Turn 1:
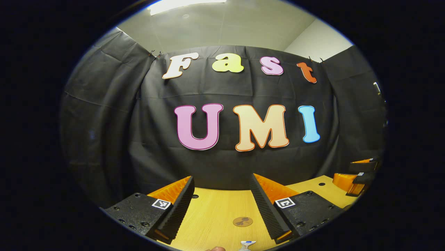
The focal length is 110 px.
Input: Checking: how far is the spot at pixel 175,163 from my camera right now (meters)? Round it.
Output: About 0.60m.
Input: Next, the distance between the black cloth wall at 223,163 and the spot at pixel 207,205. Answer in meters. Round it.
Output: About 0.28m.
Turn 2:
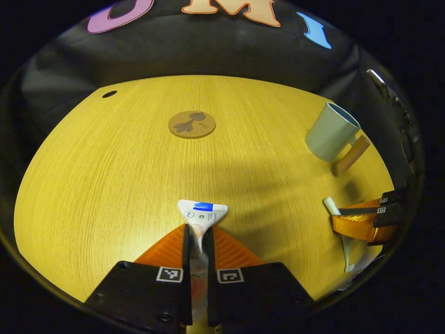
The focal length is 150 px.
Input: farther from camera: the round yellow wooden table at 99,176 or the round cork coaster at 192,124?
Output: The round cork coaster.
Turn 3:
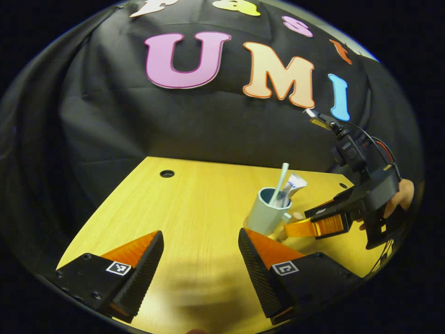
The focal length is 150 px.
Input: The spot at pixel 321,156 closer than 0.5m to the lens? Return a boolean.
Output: False
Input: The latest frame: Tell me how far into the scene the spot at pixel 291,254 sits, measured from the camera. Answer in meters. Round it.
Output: About 0.09m.
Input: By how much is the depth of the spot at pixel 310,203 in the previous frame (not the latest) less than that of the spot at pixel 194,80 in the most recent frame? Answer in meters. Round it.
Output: 0.24m.
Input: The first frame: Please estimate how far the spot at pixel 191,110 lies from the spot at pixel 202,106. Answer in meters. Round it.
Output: About 0.07m.
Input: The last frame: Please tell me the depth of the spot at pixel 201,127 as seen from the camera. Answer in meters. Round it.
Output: About 0.53m.
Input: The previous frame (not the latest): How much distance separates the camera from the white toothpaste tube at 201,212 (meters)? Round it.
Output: About 0.14m.
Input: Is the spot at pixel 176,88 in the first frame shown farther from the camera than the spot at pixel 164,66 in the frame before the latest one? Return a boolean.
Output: True
